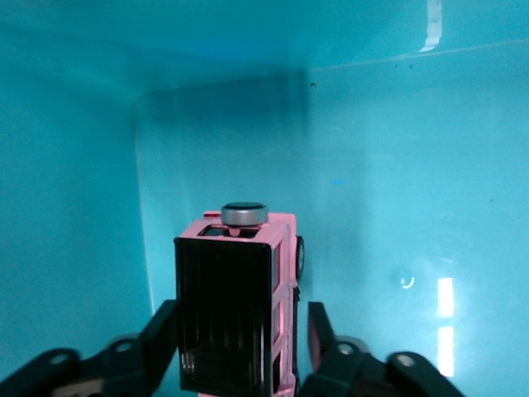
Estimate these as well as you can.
> Figure out the distance from the fingertips to the jeep seen at 240,314.
about 0.036 meters
